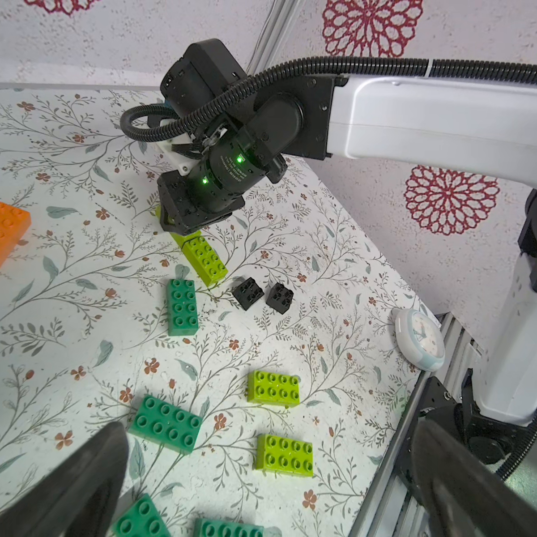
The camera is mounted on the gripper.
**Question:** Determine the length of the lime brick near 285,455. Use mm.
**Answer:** 67 millimetres

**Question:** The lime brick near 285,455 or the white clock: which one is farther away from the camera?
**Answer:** The white clock

